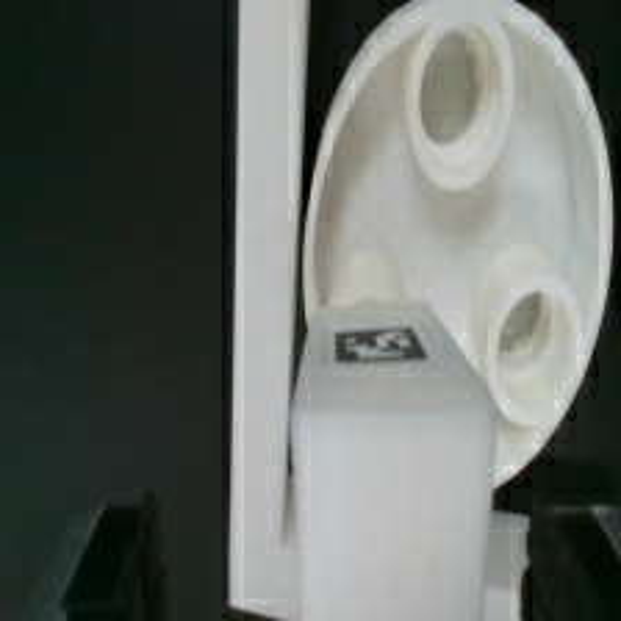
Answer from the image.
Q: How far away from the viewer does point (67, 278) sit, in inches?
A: 7.4 in.
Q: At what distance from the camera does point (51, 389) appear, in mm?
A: 198 mm.
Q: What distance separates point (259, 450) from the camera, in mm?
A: 166 mm.
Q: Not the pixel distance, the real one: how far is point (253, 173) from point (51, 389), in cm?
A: 12.0 cm.
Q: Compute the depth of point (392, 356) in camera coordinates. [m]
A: 0.098 m.
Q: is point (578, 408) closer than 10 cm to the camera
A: Nope.
